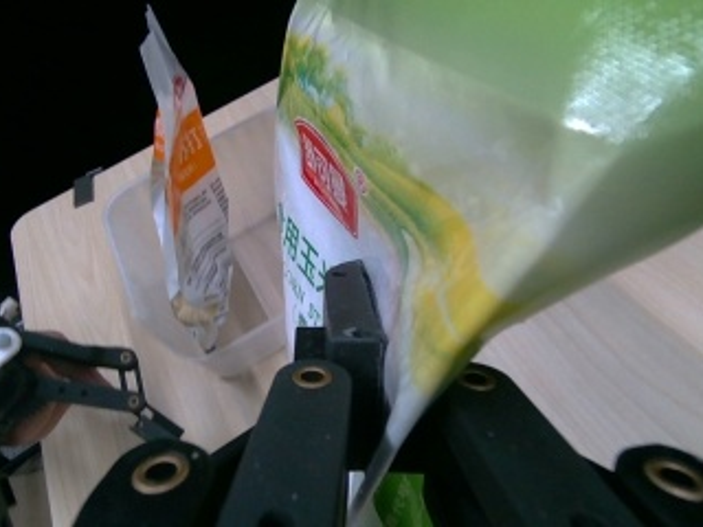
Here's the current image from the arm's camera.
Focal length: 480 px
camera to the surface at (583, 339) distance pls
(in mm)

318 millimeters

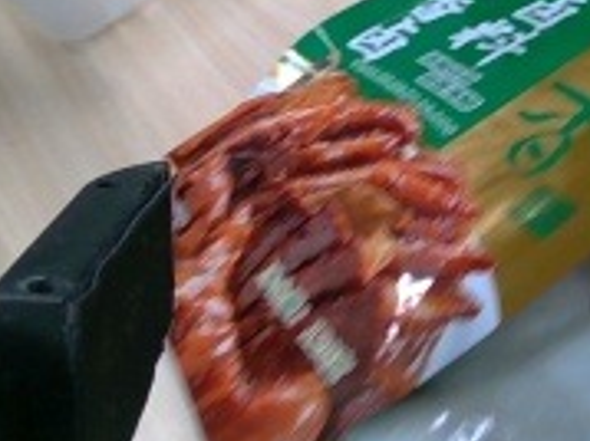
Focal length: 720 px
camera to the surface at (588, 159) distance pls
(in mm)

188 millimeters

